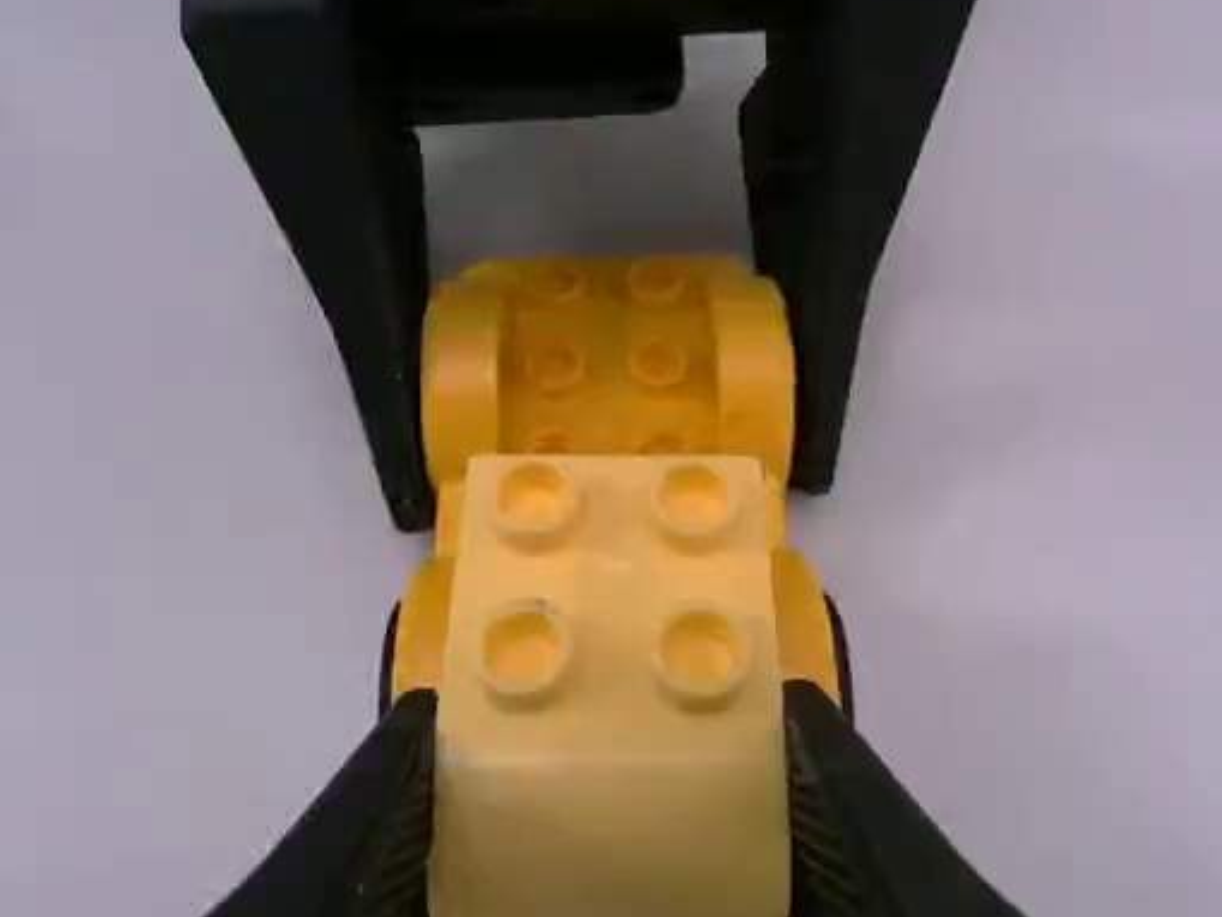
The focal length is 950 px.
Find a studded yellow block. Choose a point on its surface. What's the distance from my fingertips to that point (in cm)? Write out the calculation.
Where the fingertips would meet: pixel (622, 740), depth ≈ 9.5 cm
Studded yellow block: pixel (608, 726), depth ≈ 8.4 cm
Forward = object depth − fingertip depth = 8.4 − 9.5 = -1.1 cm
Right of the fingertips ≈ -0.1 cm
Down from the fingertips ≈ -0.5 cm
Straight-line distance = √(forward² + right² + down²) = √((-1.1)² + (-0.1)² + (-0.5)²) = 1.2 cm
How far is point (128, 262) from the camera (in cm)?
18.8
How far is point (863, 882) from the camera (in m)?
0.060
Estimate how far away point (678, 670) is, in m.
0.088
